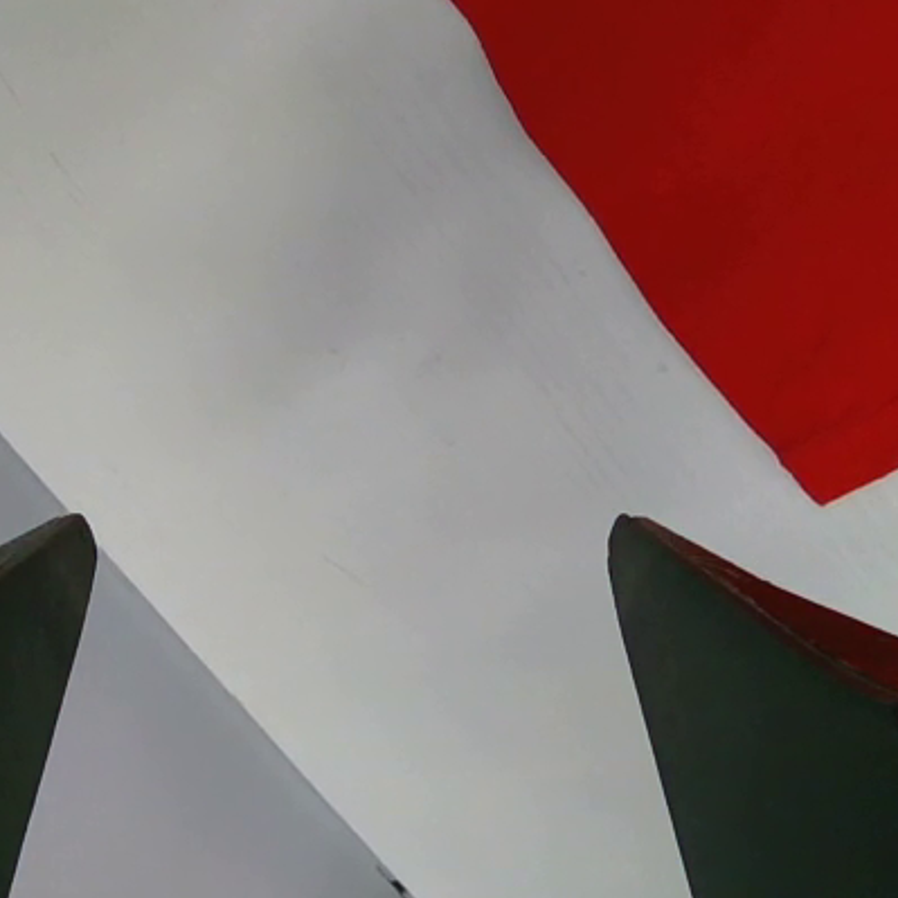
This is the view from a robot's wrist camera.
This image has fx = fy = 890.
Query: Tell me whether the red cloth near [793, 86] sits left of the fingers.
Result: no
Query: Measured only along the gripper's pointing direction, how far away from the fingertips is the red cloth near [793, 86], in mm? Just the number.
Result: 93
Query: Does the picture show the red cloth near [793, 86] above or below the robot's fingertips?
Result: above
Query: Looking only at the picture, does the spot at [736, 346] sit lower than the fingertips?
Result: no
